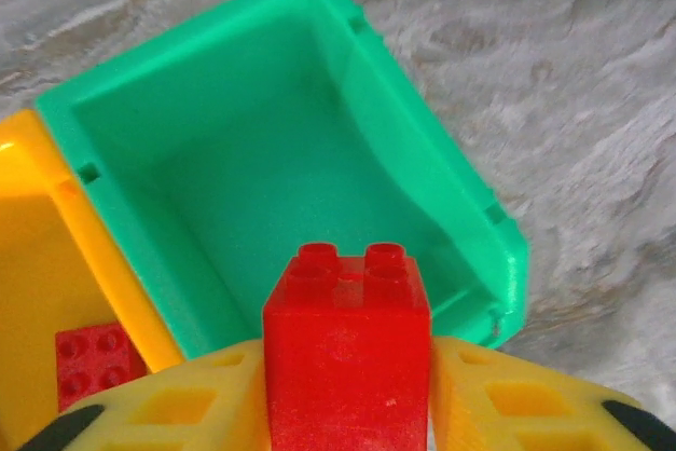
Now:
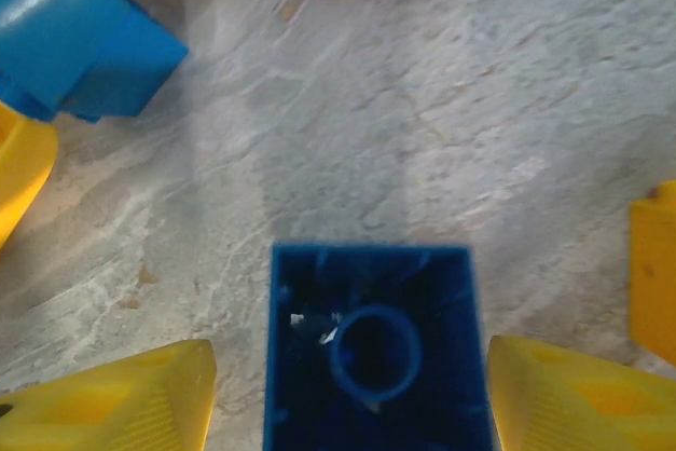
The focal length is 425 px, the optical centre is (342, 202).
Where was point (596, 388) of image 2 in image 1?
on the gripper
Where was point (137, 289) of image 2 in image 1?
out of view
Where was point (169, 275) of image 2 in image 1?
out of view
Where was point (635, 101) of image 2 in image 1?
out of view
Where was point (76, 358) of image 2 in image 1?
out of view
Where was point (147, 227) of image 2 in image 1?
out of view
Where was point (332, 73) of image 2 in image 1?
out of view
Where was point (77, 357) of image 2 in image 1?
out of view
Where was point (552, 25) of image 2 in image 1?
out of view
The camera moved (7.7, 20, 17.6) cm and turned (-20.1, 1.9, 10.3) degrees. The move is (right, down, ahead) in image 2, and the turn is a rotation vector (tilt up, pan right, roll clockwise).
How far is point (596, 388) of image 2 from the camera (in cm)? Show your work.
In image 1: it moves with the camera, so can't triangulate
Depth ~ 6.9 cm
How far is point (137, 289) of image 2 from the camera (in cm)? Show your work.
In image 1: out of view, so can't triangulate
Depth ~ 9.7 cm
